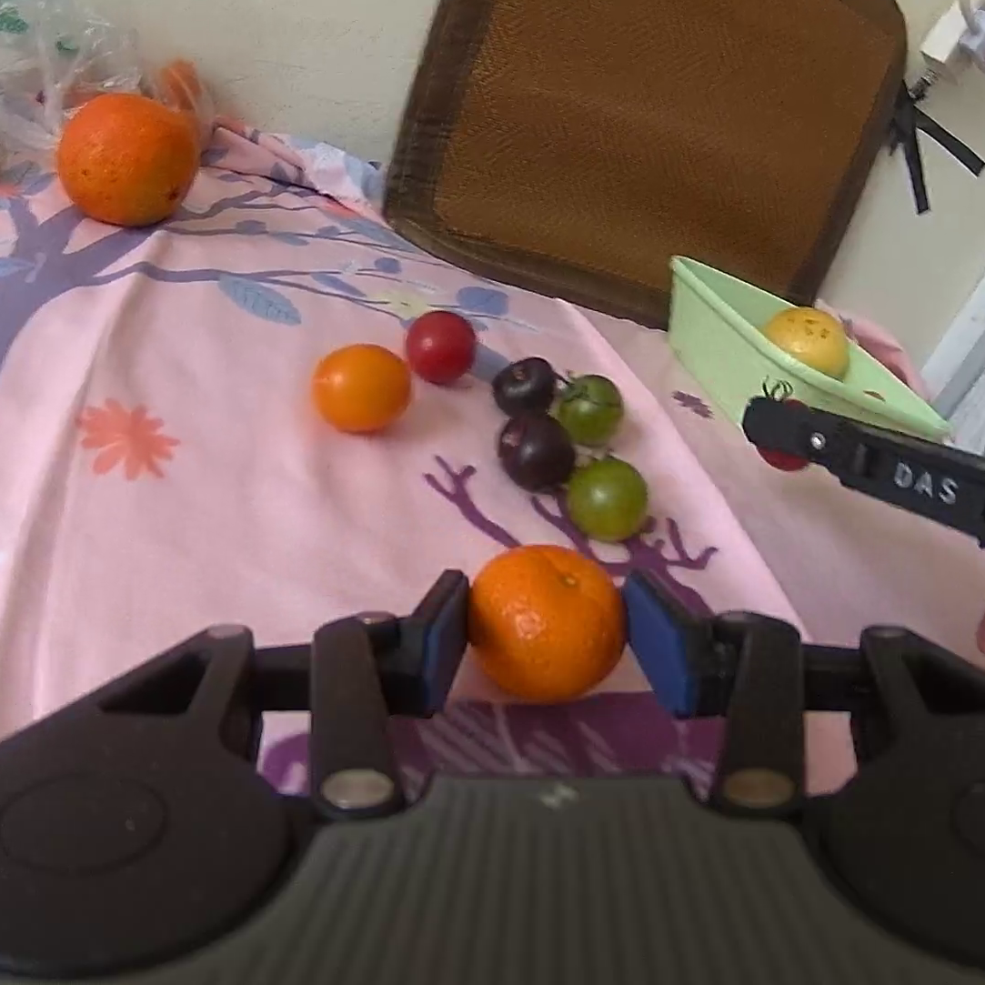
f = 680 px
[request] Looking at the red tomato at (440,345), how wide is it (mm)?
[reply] 28 mm
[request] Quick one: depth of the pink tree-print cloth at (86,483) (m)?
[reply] 0.148 m
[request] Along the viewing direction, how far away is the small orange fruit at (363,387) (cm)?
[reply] 20.5 cm
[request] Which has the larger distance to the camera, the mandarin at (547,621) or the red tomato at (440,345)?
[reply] The red tomato
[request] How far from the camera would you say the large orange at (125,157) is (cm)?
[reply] 23.5 cm
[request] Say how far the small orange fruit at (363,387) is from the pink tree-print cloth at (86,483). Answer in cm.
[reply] 9.0 cm
